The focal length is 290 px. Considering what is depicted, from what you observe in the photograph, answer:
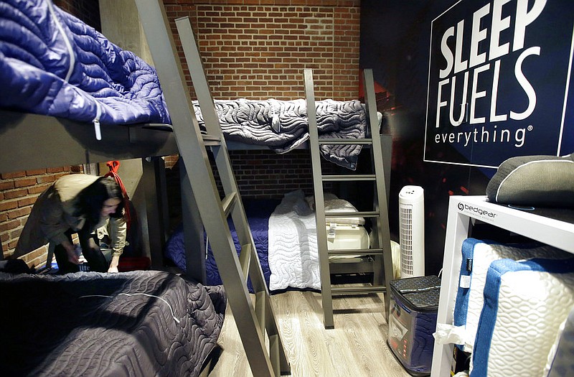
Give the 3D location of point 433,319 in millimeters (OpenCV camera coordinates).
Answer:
(694, 624, 1382)

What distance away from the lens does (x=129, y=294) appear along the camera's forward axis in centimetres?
126

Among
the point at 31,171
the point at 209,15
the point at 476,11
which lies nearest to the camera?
the point at 476,11

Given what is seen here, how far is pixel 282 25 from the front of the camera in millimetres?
3508

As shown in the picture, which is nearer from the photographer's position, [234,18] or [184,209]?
[184,209]

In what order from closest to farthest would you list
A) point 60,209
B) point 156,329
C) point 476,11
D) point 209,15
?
point 156,329 → point 476,11 → point 60,209 → point 209,15

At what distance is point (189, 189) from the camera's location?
1.54m

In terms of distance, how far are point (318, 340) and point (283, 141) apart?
1355mm

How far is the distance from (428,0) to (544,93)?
3.92 feet

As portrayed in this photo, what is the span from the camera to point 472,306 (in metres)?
0.91

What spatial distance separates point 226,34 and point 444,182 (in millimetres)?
2998

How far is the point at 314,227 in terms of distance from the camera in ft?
7.63

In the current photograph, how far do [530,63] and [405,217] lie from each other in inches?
39.2

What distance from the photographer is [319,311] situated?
2.02 m

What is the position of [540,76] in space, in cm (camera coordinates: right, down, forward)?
(98, -43, 113)

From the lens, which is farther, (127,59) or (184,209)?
(184,209)

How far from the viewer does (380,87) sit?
8.88ft

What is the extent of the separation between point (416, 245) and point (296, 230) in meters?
0.90

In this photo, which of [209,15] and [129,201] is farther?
[209,15]

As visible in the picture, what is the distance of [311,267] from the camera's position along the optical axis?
88.7 inches

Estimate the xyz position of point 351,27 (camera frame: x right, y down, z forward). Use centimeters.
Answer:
(79, -197, 357)

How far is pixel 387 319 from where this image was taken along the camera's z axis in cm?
187

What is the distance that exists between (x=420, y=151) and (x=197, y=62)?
5.14 feet
